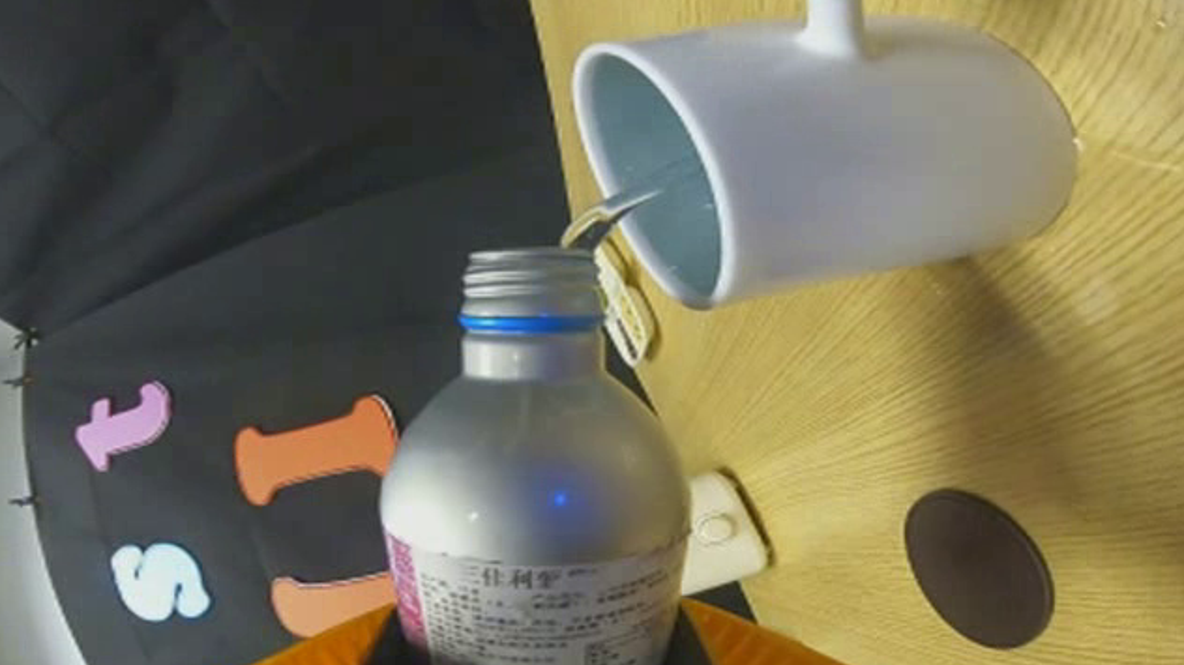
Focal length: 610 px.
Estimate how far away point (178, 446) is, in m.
1.02
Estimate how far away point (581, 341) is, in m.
0.11
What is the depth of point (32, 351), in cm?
111.5
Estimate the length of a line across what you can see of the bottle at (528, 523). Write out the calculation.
True size ≈ 5.7 cm
Opposite edges: (389, 548), (687, 495)
Apparent size = √((687 − 389)² + (548 − 495)²) = 303 px
